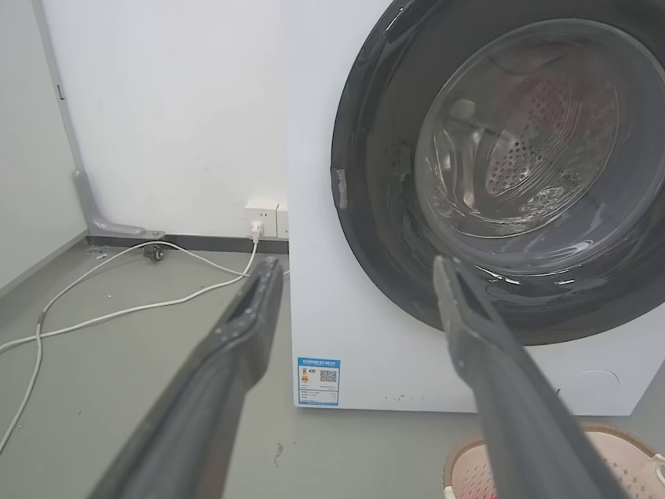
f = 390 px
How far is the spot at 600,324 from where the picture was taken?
50.0 centimetres

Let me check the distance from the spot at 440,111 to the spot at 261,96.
73.3 centimetres

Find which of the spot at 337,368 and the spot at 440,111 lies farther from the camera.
The spot at 337,368

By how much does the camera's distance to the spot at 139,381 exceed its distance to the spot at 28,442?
12.7 centimetres

